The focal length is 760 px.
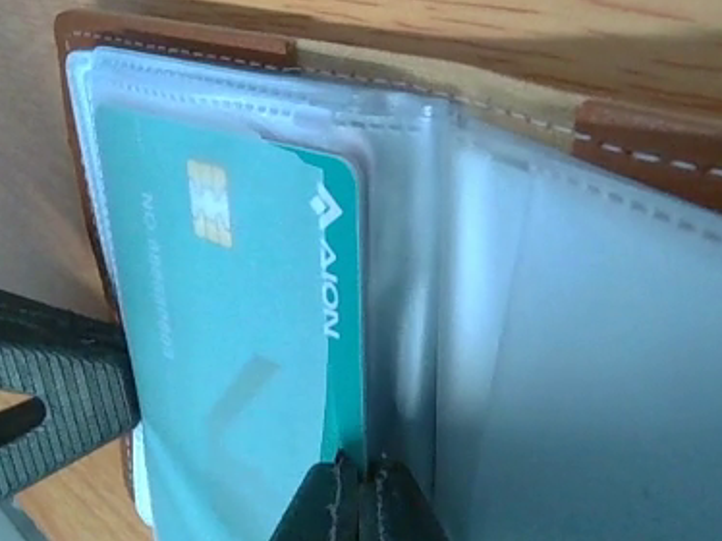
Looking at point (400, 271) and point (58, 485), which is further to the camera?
point (58, 485)

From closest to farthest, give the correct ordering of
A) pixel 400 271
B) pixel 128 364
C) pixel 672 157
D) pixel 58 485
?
pixel 672 157 → pixel 400 271 → pixel 128 364 → pixel 58 485

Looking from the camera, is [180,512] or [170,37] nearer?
[170,37]

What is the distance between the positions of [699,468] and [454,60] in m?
0.05

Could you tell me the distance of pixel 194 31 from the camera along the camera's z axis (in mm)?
109

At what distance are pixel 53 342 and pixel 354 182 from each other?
7.3 cm

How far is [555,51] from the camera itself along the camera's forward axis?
7.2 centimetres

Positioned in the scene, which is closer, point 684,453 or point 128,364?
point 684,453

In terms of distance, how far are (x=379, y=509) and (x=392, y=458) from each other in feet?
0.04

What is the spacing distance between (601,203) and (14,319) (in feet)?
0.34

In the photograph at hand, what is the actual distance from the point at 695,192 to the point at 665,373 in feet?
0.06

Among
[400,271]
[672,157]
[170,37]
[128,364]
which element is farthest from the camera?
[128,364]

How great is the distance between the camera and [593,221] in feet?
0.23

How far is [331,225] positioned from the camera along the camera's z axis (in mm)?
85

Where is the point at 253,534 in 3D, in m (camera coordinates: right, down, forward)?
(-0.017, 0.041, 0.119)

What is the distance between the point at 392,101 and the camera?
0.08 meters

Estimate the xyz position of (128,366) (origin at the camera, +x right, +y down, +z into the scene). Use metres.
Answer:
(-0.041, 0.017, 0.134)

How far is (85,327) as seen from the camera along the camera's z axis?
0.446 feet

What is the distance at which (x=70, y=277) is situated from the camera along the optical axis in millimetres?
168

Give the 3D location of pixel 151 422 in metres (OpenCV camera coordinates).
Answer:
(-0.037, 0.027, 0.136)

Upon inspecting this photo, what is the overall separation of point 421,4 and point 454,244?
0.03 meters

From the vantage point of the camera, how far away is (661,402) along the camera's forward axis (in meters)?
0.07

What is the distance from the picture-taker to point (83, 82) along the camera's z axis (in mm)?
115
